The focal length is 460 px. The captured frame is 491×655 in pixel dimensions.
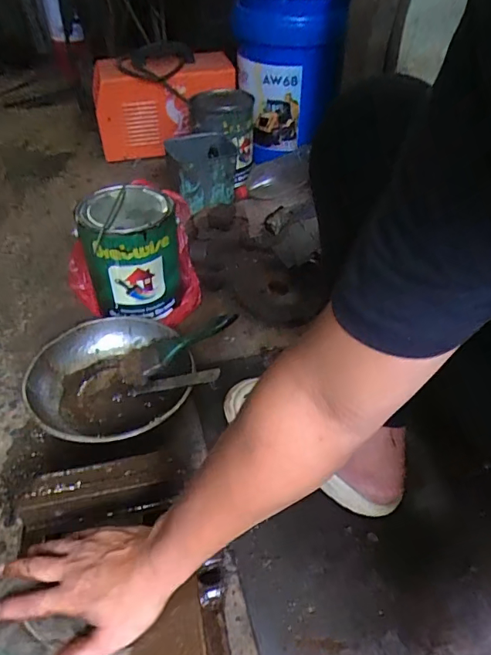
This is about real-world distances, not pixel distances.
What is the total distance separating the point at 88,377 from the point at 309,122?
0.85m

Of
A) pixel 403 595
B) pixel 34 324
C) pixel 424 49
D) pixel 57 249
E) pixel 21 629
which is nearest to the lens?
pixel 21 629

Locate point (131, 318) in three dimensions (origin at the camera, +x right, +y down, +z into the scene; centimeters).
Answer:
(-20.6, -1.6, 84.1)

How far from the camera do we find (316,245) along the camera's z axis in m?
0.93

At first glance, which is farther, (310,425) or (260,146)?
(260,146)

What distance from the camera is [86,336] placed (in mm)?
822

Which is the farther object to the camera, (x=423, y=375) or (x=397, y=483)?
(x=397, y=483)

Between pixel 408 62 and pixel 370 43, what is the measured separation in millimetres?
90

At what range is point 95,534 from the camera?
0.45 meters

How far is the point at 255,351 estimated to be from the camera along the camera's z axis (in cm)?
84.4

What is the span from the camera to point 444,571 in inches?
22.48

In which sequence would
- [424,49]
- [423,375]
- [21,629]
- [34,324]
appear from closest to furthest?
[423,375], [21,629], [424,49], [34,324]

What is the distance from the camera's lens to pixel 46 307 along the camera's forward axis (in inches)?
38.61

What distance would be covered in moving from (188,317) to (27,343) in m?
0.31

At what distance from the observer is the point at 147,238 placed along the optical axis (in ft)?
2.54

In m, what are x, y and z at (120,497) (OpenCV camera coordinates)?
(-0.141, 0.192, 0.525)

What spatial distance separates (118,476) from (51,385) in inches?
11.62

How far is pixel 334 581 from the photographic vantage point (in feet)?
1.82

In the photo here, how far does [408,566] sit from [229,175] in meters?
0.94

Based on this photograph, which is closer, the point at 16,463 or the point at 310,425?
the point at 310,425

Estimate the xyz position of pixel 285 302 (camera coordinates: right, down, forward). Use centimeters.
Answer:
(7.9, -5.0, 91.7)

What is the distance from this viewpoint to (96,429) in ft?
2.36

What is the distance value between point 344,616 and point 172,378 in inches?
15.63
